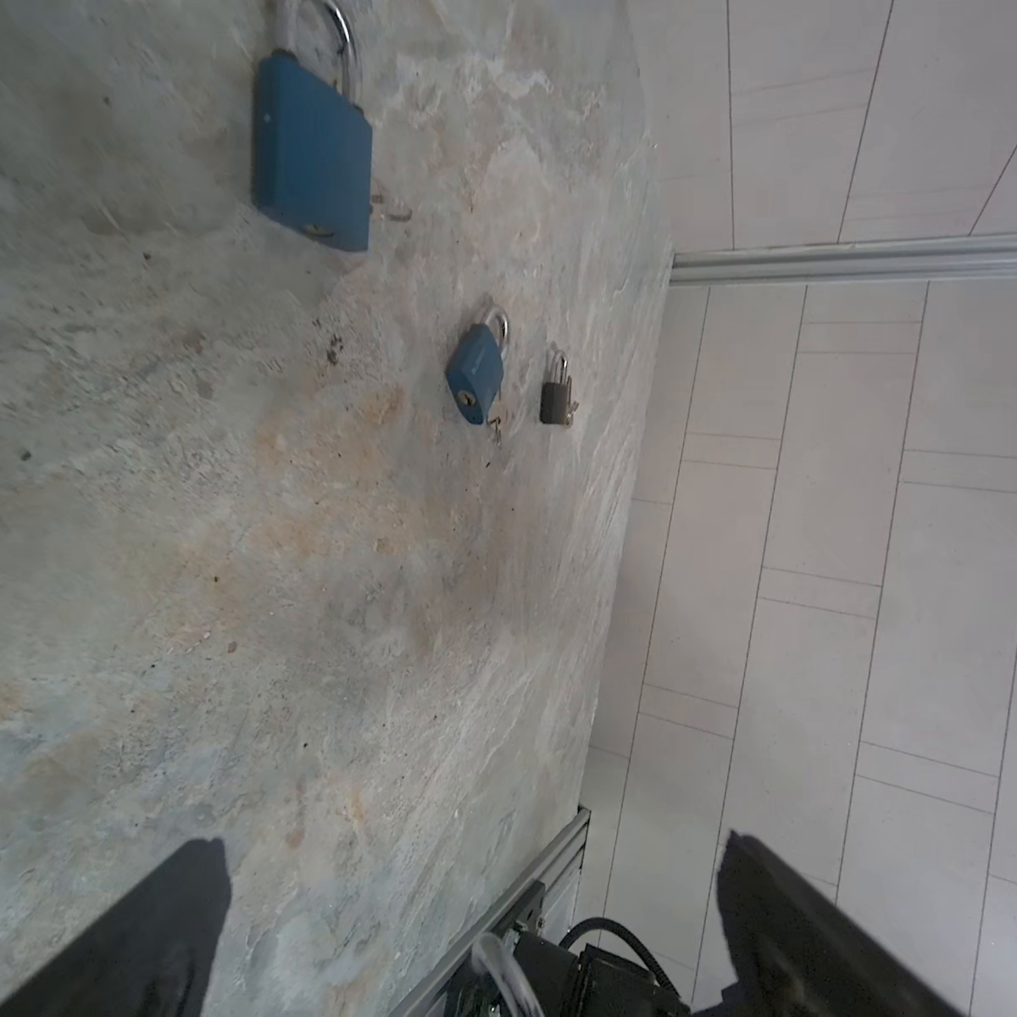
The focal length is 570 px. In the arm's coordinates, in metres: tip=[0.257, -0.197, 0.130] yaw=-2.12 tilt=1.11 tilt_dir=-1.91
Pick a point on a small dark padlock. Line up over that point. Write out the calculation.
Small dark padlock: at (558, 408)
Spot straight below the gripper: (43, 693)
Error right in the image ≈ 0.350 m
Error up in the image ≈ 0.049 m
Image right, in the arm's axes = (cos(yaw), sin(yaw)) = (cos(-2.12), sin(-2.12)) = (-0.522, -0.853)
Image up, in the arm's axes = (-sin(yaw), cos(yaw)) = (0.853, -0.522)
Move = error right * image right + error up * image up = 0.350 * (-0.522, -0.853) + 0.049 * (0.853, -0.522) = (-0.141, -0.324) m
Goal = tip + move = (0.257, -0.197) + (-0.141, -0.324) = (0.116, -0.521) m
Distance to move = sqrt((-0.141)^2 + (-0.324)^2) = 0.353 m
Already lined up (within 0.02 m)? 0.353 >= 0.02, so no
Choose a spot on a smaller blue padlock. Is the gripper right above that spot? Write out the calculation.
Smaller blue padlock: at (479, 358)
Spot straight below the gripper: (43, 693)
Error right in the image ≈ 0.212 m
Error up in the image ≈ 0.081 m
Image right, in the arm's axes = (cos(yaw), sin(yaw)) = (cos(-2.12), sin(-2.12)) = (-0.522, -0.853)
Image up, in the arm's axes = (-sin(yaw), cos(yaw)) = (0.853, -0.522)
Move = error right * image right + error up * image up = 0.212 * (-0.522, -0.853) + 0.081 * (0.853, -0.522) = (-0.042, -0.223) m
Goal = tip + move = (0.257, -0.197) + (-0.042, -0.223) = (0.215, -0.420) m
Distance to move = sqrt((-0.042)^2 + (-0.223)^2) = 0.227 m
Lined up (within 0.02 m)? 0.227 >= 0.02, so no
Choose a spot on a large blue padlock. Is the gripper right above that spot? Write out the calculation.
Large blue padlock: at (314, 136)
Spot straight below the gripper: (43, 693)
Error right in the image ≈ 0.094 m
Error up in the image ≈ 0.142 m
Image right, in the arm's axes = (cos(yaw), sin(yaw)) = (cos(-2.12), sin(-2.12)) = (-0.522, -0.853)
Image up, in the arm's axes = (-sin(yaw), cos(yaw)) = (0.853, -0.522)
Move = error right * image right + error up * image up = 0.094 * (-0.522, -0.853) + 0.142 * (0.853, -0.522) = (0.072, -0.154) m
Goal = tip + move = (0.257, -0.197) + (0.072, -0.154) = (0.329, -0.351) m
Distance to move = sqrt(0.072^2 + (-0.154)^2) = 0.170 m
Lined up (within 0.02 m)? 0.170 >= 0.02, so no
